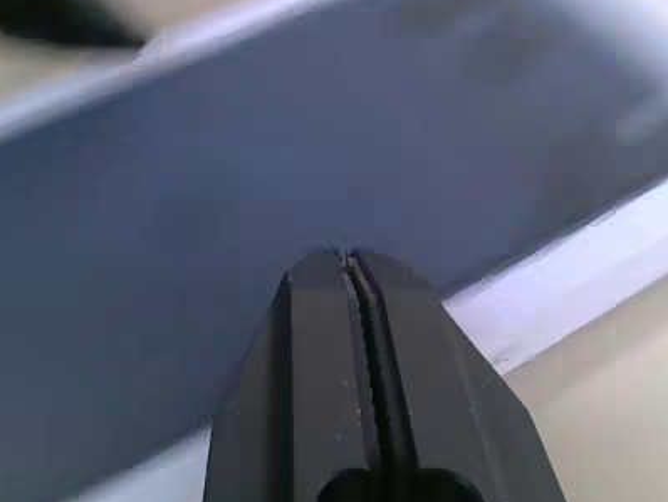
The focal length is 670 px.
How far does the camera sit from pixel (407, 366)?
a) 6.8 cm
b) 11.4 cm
a)
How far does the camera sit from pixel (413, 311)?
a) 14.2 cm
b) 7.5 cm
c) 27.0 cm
b)
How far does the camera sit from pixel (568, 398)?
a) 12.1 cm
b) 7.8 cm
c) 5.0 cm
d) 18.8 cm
a)
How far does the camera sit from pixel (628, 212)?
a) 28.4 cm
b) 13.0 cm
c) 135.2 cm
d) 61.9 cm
b)
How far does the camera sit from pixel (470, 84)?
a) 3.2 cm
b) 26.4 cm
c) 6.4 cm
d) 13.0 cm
d)
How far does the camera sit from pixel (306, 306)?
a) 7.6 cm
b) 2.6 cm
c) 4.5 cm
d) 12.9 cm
a)
